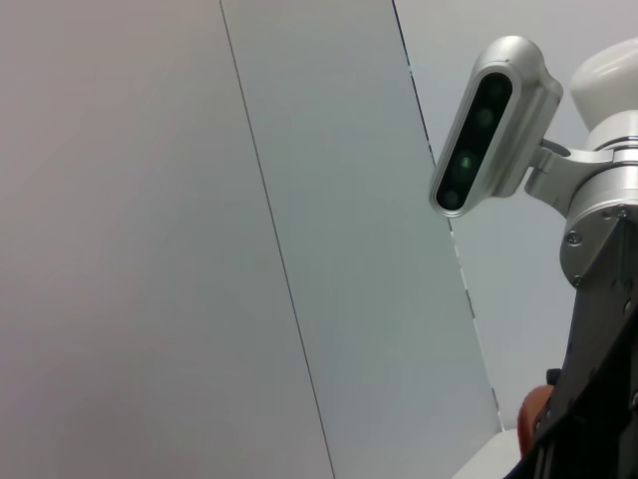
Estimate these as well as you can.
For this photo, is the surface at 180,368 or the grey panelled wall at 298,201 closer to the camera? surface at 180,368
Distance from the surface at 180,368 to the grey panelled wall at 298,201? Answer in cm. 22.1
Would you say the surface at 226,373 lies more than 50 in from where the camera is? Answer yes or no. no
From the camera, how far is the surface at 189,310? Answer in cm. 48.1
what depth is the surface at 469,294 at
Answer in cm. 85.4
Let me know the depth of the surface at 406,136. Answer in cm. 81.4
